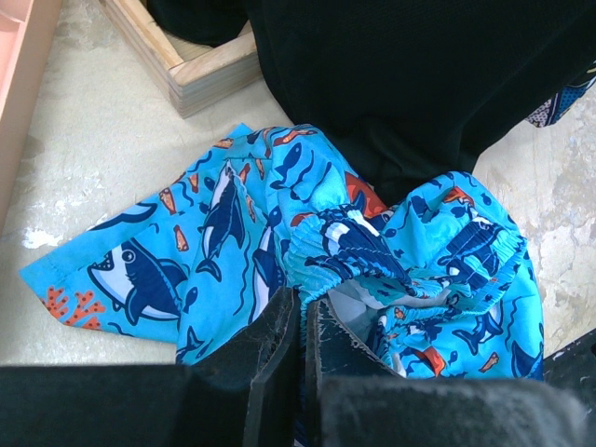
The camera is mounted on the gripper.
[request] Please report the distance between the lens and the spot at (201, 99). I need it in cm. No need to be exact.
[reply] 34 centimeters from the camera.
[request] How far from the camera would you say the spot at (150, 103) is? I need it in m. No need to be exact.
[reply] Somewhere near 0.35 meters.
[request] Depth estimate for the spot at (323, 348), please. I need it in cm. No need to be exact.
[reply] Looks like 9 centimeters.
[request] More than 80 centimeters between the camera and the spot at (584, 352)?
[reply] nope
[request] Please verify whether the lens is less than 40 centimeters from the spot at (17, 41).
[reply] yep
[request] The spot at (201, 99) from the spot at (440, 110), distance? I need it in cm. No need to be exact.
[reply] Just about 20 centimeters.
